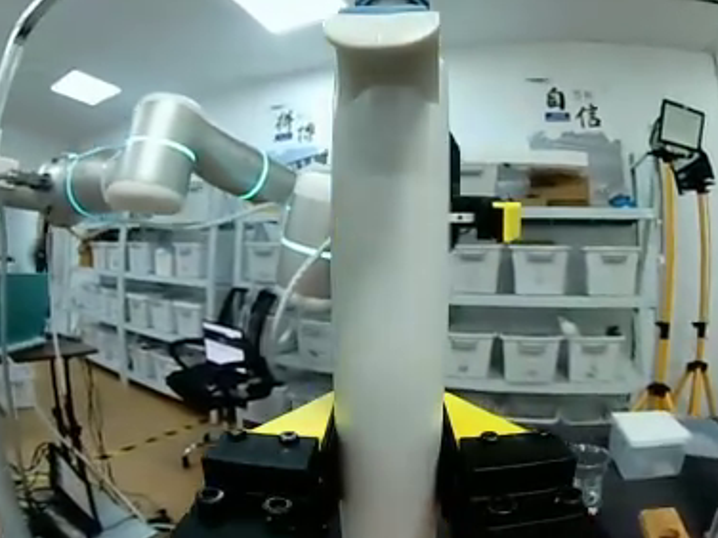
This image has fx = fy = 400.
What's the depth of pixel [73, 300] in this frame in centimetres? 356cm
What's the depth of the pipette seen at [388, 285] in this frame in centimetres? 8cm
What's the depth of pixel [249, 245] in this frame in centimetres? 235cm
